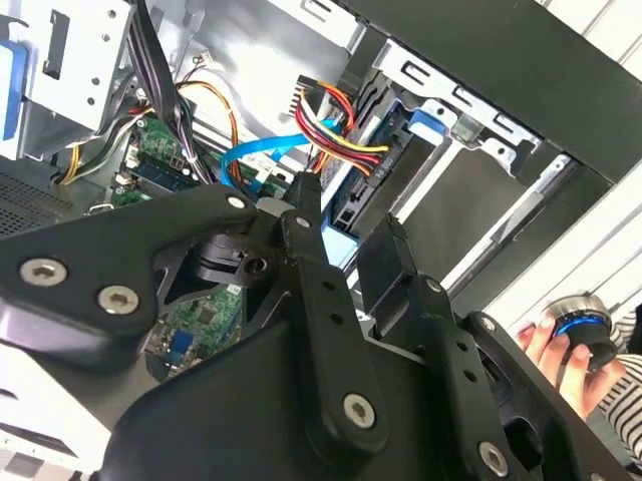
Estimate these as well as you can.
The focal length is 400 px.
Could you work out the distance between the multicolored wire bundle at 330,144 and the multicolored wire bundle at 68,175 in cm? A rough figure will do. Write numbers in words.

Twenty-seven centimetres.

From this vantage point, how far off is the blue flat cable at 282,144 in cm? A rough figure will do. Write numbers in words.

Twenty-four centimetres.

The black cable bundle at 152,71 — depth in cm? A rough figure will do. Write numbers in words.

Twenty-one centimetres.

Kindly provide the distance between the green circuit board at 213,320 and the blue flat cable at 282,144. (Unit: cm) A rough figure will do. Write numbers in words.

Twenty-eight centimetres.

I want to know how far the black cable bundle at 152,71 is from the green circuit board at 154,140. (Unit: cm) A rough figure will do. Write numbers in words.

Fourteen centimetres.

